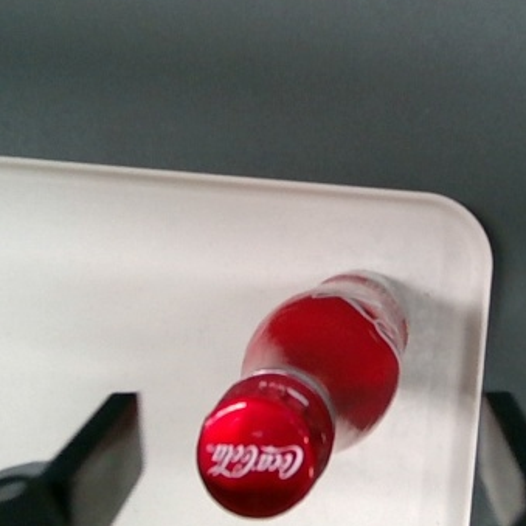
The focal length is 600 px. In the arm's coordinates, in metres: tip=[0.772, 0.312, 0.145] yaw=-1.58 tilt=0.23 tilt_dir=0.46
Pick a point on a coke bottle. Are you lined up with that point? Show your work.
Coke bottle: pixel (315, 387)
Where the gripper would land: (304, 406)
Gap right in the picture ≈ 0.005 m
Gap up in the picture ≈ 0.006 m
Picture right, in the arm's axes = (cos(yaw), sin(yaw)) = (cos(-1.58), sin(-1.58)) = (-0.009, -1.000)
Picture up, in the arm's axes = (-sin(yaw), cos(yaw)) = (1.000, -0.009)
Move = gap right × picture right + gap up × picture up = 0.005 × (-0.009, -1.000) + 0.006 × (1.000, -0.009) = (0.006, -0.005) m
Goal = tip + move = (0.772, 0.312) + (0.006, -0.005) = (0.778, 0.307) m
Length of the move = √(0.006² + (-0.005)²) = 0.008 m
Lined up (within 0.02 m)? 0.008 < 0.02, so yes
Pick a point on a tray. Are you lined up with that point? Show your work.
Tray: pixel (16, 289)
Where the gripper would land: (304, 406)
Gap right in the picture ≈ -0.188 m
Gap up in the picture ≈ 0.021 m
Picture right, in the arm's axes = (cos(yaw), sin(yaw)) = (cos(-1.58), sin(-1.58)) = (-0.009, -1.000)
Picture up, in the arm's axes = (-sin(yaw), cos(yaw)) = (1.000, -0.009)
Move = gap right × picture right + gap up × picture up = -0.188 × (-0.009, -1.000) + 0.021 × (1.000, -0.009) = (0.023, 0.188) m
Goal = tip + move = (0.772, 0.312) + (0.023, 0.188) = (0.795, 0.500) m
Length of the move = √(0.023² + 0.188²) = 0.189 m
Lined up (within 0.02 m)? 0.189 ≥ 0.02, so no
